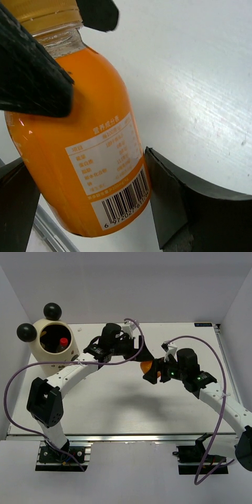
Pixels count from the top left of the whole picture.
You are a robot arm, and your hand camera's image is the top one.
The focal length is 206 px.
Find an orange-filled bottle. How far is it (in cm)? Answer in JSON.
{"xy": [86, 152], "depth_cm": 8.5}
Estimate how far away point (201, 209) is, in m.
0.067
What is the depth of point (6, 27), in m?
0.056
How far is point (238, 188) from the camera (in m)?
0.259
